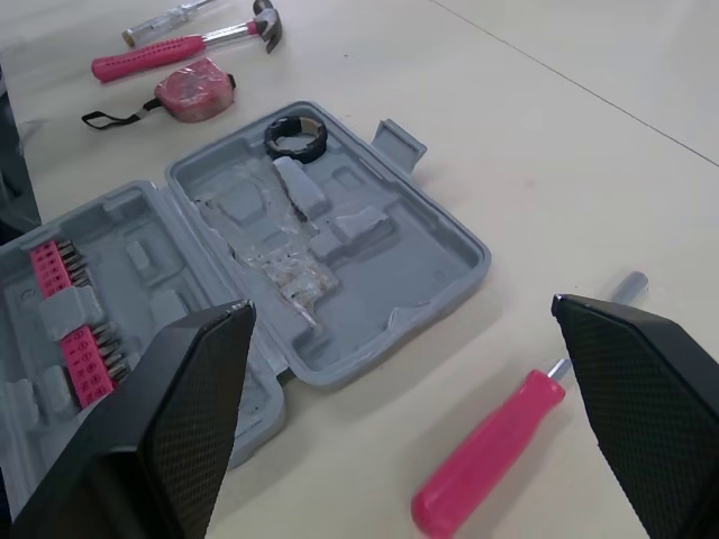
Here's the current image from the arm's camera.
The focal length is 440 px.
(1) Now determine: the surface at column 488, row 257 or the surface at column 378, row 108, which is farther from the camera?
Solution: the surface at column 378, row 108
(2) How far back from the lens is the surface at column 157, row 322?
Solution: 23.1 centimeters
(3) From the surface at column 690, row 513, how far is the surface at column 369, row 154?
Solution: 25.5 centimeters
